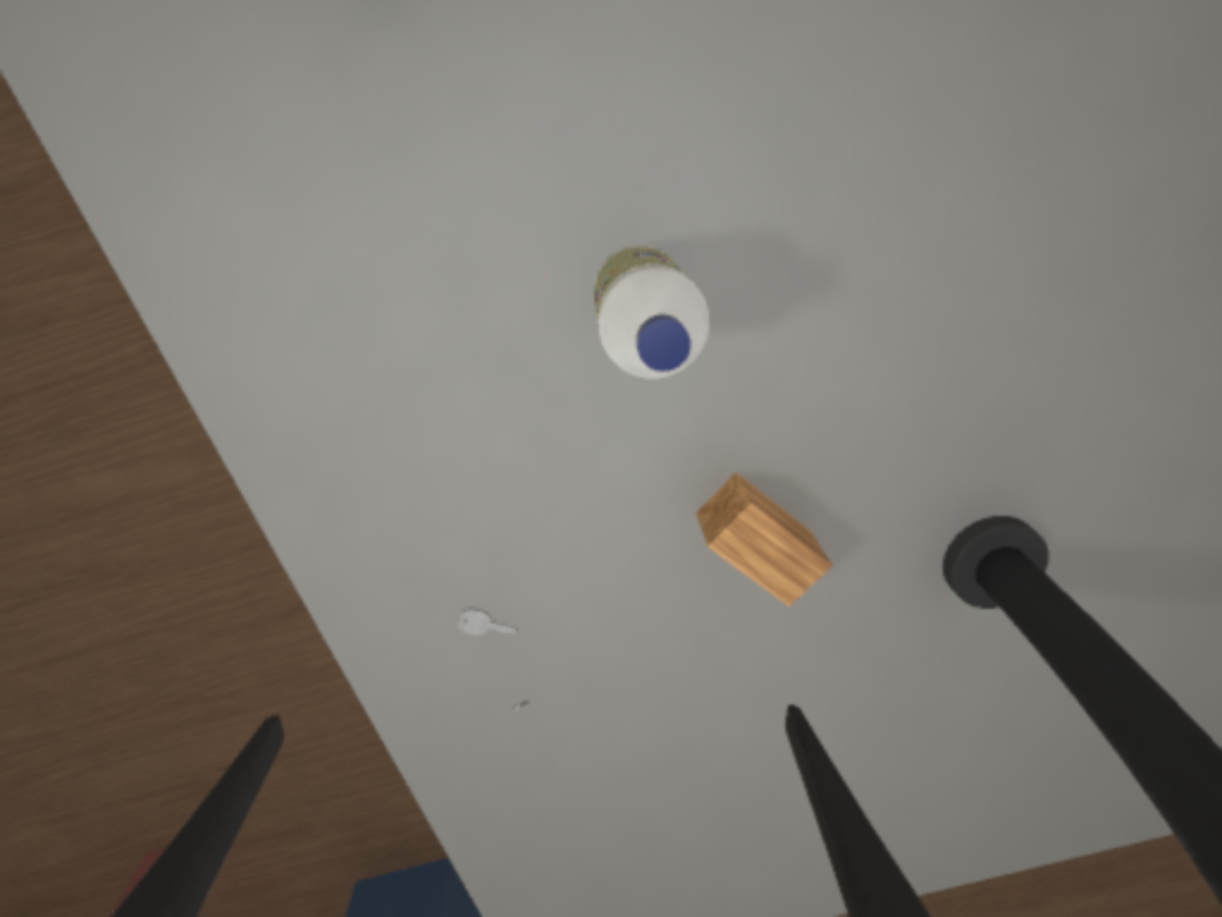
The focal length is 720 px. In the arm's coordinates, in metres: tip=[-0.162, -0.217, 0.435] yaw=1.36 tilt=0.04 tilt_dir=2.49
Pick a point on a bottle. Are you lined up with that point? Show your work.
Bottle: pixel (647, 311)
Spot straight below the gripper: (562, 291)
Offset right in the picture: about 0.051 m
Offset up in the picture: about 0.015 m, ignoring height (the point only appears below the landing spot because of the viewpoint)
Picture right, in the arm's axes = (cos(yaw), sin(yaw)) = (cos(1.36), sin(1.36)) = (0.209, 0.978)
Picture up, in the arm's axes = (-sin(yaw), cos(yaw)) = (-0.978, 0.209)
Move = offset right * picture right + offset up * picture up = 0.051 * (0.209, 0.978) + 0.015 * (-0.978, 0.209) = (-0.004, 0.053) m
Target = tip + move = (-0.162, -0.217) + (-0.004, 0.053) = (-0.166, -0.164) m
Length of the move = sqrt((-0.004)^2 + 0.053^2) = 0.053 m
Lined up (within 0.02 m)? 0.053 >= 0.02, so no
